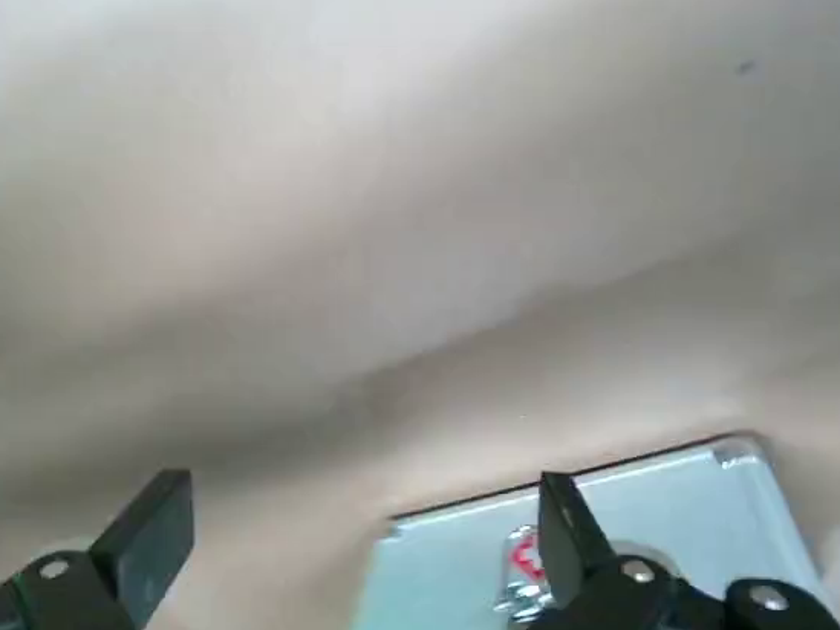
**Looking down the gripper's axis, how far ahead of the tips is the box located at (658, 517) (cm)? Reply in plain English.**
14.1 centimetres more.

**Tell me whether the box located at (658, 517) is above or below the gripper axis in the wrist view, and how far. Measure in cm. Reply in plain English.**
Approximately 8.6 centimetres down.

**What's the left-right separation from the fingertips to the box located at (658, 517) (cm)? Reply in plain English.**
Roughly 13.9 centimetres to the right.

